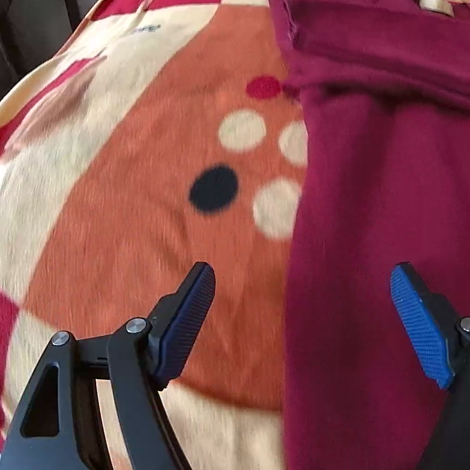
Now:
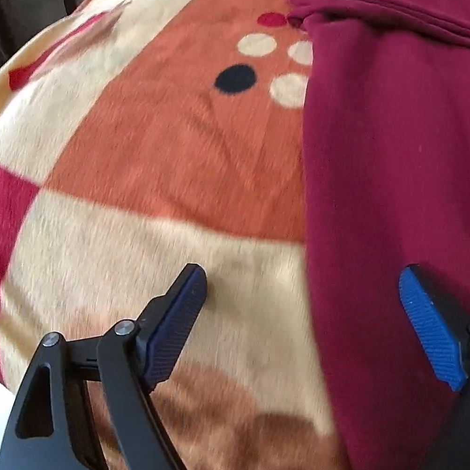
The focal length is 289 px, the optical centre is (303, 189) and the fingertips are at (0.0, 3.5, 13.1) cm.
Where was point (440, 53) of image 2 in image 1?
[459, 130]
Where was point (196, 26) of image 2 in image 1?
[173, 99]
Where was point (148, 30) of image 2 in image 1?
[121, 102]
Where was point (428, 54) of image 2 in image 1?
[445, 133]
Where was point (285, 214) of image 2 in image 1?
[266, 381]
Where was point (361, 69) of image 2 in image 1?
[365, 169]
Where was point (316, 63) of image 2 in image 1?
[311, 163]
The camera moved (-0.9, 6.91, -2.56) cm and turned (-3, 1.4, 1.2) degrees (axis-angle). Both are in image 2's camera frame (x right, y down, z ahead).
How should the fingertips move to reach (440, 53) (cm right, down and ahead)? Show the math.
Same point in image 1: (459, 130)
Lens distortion: too large to triangulate
Estimated depth ≈ 21.8 cm
Right of the camera ≈ 12.4 cm
Down from the camera ≈ -12.2 cm
Offset = (right, down, depth) - fingertips = (12.4, -12.2, 21.8) - (0.0, 3.5, 13.1) = (12.4, -15.7, 8.7) cm
Would closing now pinch that exact spot? no
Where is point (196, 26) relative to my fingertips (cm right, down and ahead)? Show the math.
Same point in image 1: (173, 99)
Lens distortion: too large to triangulate
Estimated depth ≈ 21.4 cm
Right of the camera ≈ -9.5 cm
Down from the camera ≈ -14.4 cm
Offset = (right, down, depth) - fingertips = (-9.5, -14.4, 21.4) - (0.0, 3.5, 13.1) = (-9.5, -17.9, 8.3) cm
Would closing now pinch that exact spot? no
